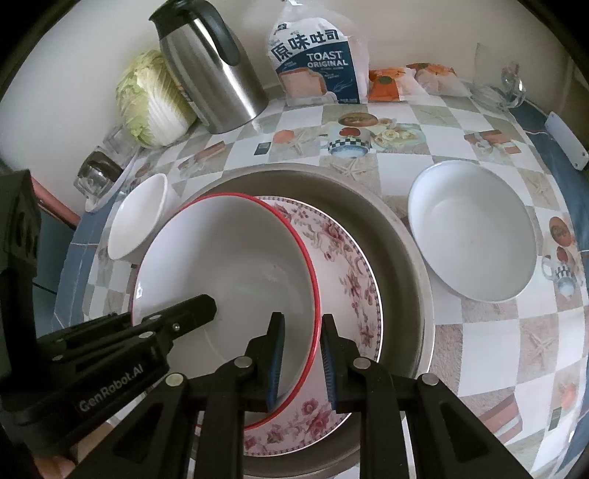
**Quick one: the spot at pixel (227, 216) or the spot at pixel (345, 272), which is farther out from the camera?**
the spot at pixel (345, 272)

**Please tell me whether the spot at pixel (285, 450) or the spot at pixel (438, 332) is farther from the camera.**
the spot at pixel (438, 332)

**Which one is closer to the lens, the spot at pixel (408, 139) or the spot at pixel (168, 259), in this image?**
the spot at pixel (168, 259)

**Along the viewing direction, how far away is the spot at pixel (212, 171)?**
28.8 cm

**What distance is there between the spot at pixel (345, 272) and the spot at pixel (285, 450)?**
11.6 cm

